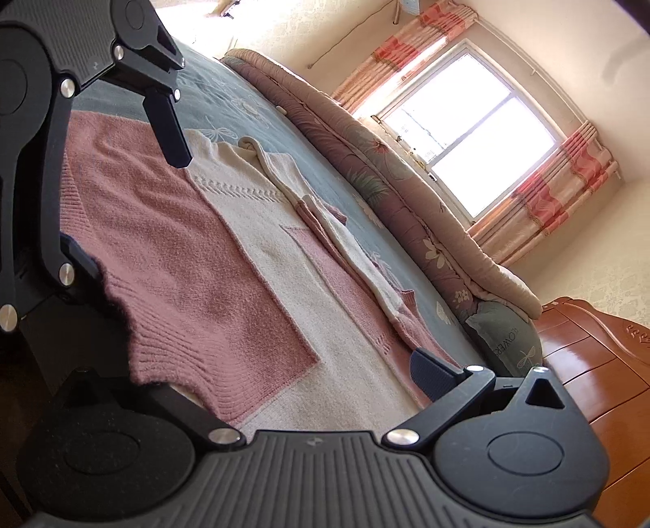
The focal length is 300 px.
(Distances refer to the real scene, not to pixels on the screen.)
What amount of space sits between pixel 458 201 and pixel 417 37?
1687 mm

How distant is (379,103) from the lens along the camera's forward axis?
8.234 ft

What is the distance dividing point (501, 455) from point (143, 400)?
0.293 ft

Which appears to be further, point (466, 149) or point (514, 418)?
point (466, 149)

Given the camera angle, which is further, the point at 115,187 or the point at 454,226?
the point at 454,226

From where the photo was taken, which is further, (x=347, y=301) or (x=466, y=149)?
(x=466, y=149)

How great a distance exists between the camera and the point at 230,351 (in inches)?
6.85

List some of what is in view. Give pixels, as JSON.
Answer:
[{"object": "bright window", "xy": [471, 134]}]

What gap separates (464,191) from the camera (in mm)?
2462

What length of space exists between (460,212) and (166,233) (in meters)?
2.723

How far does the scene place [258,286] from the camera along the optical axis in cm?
23.2

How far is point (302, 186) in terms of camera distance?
52.2 centimetres

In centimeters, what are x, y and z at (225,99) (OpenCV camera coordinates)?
(-20.7, -42.2, 60.1)

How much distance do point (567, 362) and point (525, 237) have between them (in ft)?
5.383

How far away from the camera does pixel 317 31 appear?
1948mm

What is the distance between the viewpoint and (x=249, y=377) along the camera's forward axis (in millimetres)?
173

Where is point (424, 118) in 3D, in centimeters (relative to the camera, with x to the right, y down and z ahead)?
(106.3, -154.4, 248.6)

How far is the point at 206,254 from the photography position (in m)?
0.214
